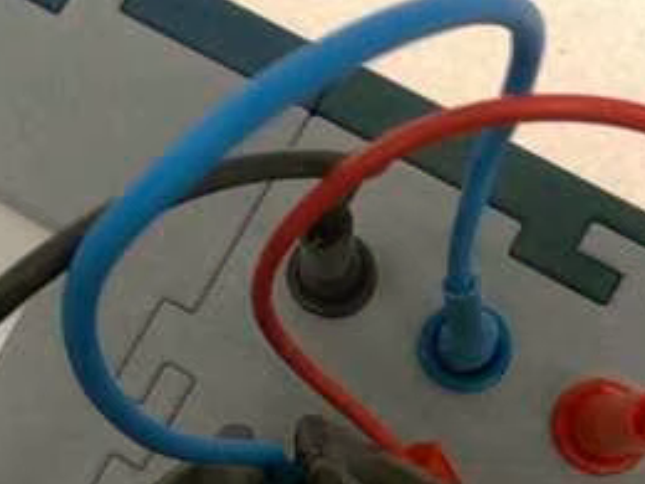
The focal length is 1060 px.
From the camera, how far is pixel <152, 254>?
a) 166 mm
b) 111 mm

a)

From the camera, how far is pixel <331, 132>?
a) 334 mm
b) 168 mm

b)

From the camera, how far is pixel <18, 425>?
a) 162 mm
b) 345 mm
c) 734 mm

a)

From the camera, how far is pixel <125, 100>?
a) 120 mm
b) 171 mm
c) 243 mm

b)

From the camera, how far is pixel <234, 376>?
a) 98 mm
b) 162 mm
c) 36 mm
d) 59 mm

b)

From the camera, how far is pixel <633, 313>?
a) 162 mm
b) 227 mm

a)

